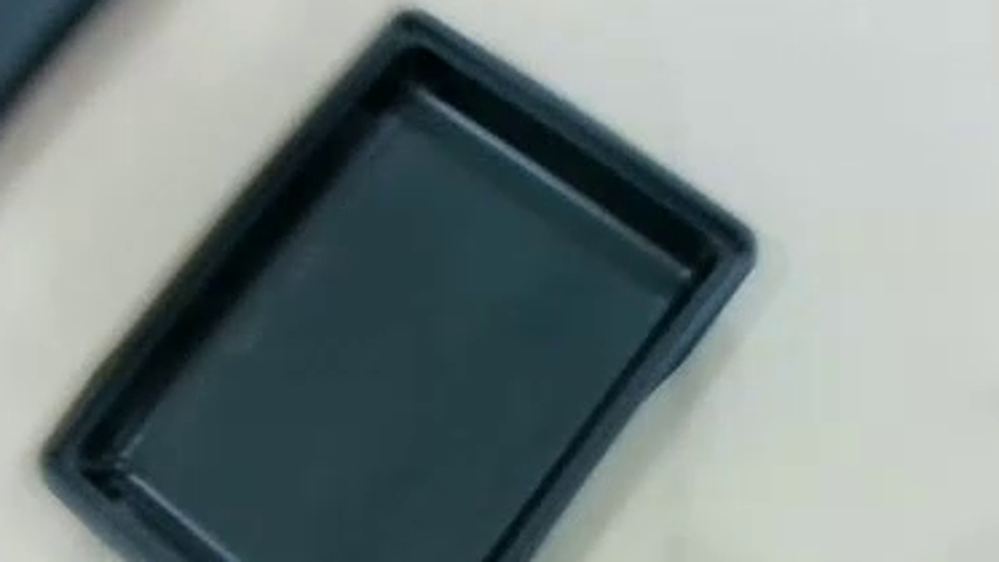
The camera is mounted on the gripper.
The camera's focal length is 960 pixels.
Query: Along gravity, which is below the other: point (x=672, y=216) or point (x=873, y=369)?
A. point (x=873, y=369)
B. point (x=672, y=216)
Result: A
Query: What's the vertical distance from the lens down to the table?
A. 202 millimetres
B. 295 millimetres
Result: B
